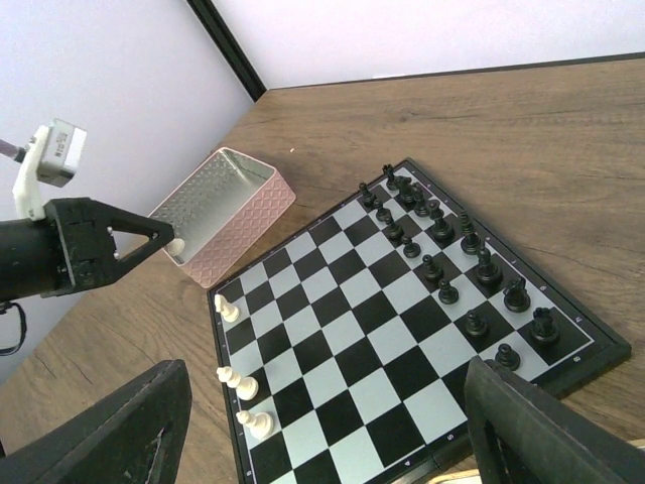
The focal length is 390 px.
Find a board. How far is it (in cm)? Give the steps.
Pixel: (357, 355)
Opposite edges: (231, 433), (522, 255)
Size in pixels = √((522 − 231)² + (433 − 255)²) = 341 px
Physical size ≈ 28.0 cm
Depth = focal length × physical size ÷ size in pixels = 390 × 28.0 ÷ 341 = 32.0 cm
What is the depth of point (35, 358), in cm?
57.9
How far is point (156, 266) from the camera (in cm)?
58.0
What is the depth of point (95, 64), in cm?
64.1
